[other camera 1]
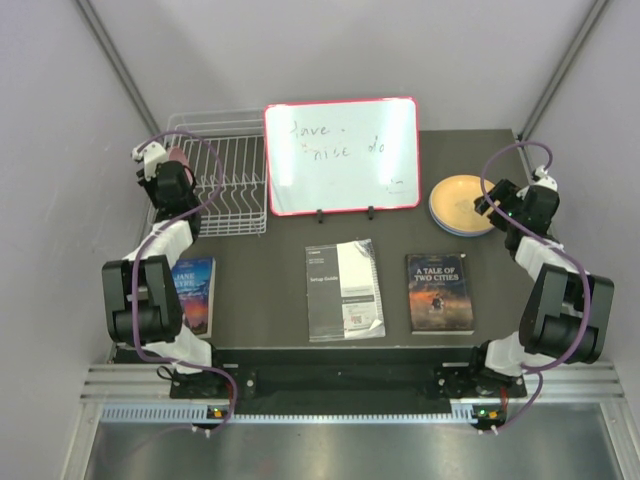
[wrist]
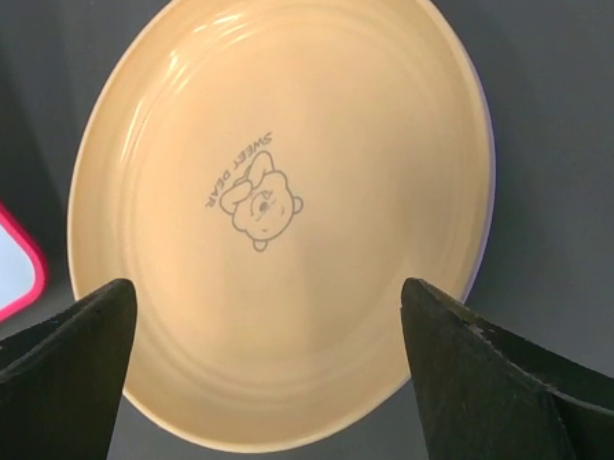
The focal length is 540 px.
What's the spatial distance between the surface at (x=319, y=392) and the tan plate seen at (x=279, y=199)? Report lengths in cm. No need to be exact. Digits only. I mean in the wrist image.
8

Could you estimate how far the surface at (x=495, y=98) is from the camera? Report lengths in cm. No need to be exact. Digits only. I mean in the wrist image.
22

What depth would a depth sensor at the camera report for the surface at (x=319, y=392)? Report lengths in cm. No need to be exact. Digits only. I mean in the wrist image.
20

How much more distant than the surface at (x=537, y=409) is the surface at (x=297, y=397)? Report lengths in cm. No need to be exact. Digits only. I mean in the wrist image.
13

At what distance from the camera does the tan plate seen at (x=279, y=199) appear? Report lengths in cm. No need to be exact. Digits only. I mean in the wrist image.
23

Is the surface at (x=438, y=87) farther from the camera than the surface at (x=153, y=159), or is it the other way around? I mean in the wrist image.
surface at (x=153, y=159)

